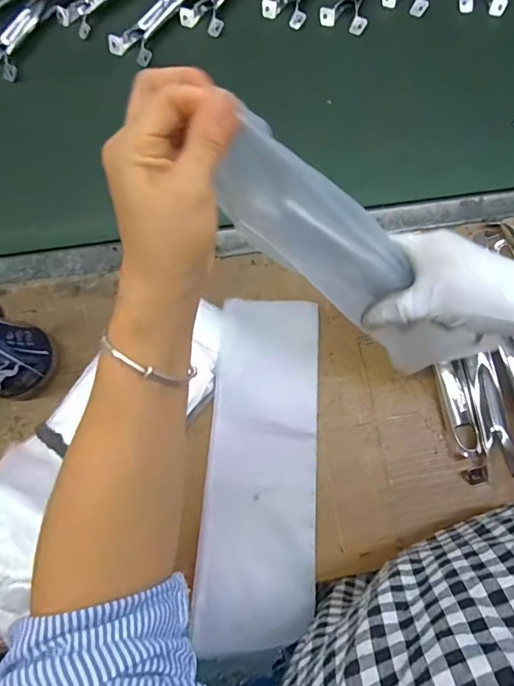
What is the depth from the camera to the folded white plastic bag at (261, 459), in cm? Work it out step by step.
Opposite edges: (255, 300), (250, 653)
Physical span across the view ≈ 31.9 cm
Span in pixels = √((255 − 250)² + (653 − 300)²) = 353 px
Focal length ≈ 450 px
Depth = focal length × physical span / span in pixels = 450 × 31.9 / 353 = 40.7 cm
